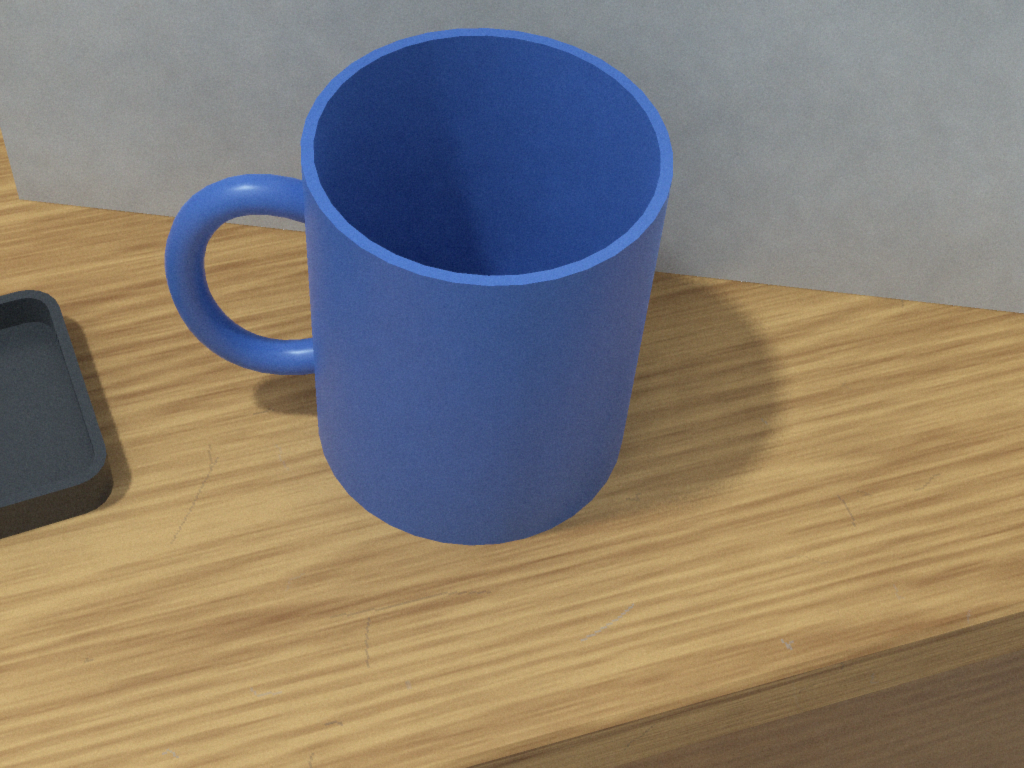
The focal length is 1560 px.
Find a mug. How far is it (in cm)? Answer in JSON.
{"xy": [443, 352], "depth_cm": 35.9}
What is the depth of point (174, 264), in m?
0.39
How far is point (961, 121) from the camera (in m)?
0.43
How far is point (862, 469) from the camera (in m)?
0.45
